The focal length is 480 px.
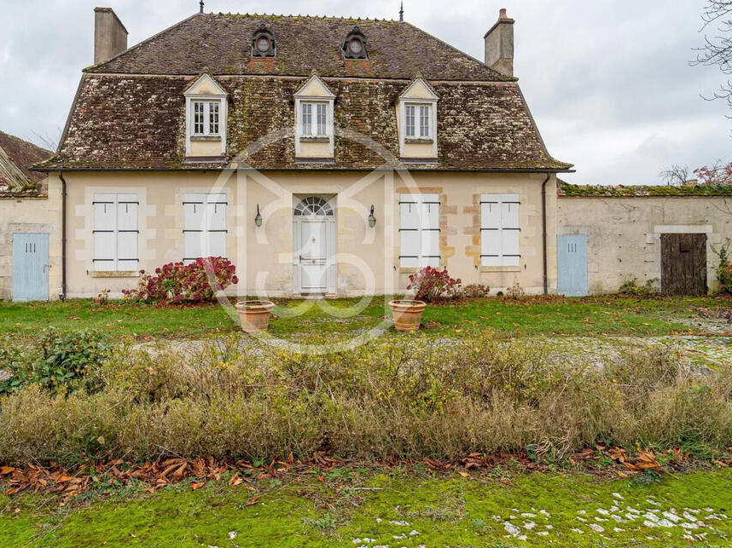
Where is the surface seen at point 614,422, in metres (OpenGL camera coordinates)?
(1.98, -1.18, -4.21)

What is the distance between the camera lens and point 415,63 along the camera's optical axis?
13.9 m

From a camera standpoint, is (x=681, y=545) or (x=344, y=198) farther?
(x=344, y=198)

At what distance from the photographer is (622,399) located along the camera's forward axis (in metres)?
4.44

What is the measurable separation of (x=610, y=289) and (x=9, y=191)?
16.0 m

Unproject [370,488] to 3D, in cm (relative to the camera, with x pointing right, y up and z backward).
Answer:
(1, -144, -338)

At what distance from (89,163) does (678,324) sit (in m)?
13.2

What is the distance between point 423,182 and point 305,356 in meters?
9.00

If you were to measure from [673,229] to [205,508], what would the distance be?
48.9ft

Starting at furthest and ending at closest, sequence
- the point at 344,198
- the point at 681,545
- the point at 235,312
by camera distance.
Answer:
the point at 344,198
the point at 235,312
the point at 681,545

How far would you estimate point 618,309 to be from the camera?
11628mm

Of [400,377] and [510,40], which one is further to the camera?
[510,40]

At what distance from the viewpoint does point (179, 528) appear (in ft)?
9.23

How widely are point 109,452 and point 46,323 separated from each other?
648cm

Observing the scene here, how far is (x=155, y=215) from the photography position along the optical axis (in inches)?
457

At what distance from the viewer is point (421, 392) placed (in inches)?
167

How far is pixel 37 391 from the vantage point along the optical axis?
3753mm

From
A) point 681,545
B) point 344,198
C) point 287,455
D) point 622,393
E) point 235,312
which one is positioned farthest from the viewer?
point 344,198

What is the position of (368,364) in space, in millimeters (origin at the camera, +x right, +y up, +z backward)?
(8, -813, -4494)

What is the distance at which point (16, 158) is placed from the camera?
21.7 m

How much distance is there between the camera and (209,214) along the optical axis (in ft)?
38.7

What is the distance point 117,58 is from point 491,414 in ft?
43.9

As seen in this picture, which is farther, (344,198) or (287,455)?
(344,198)
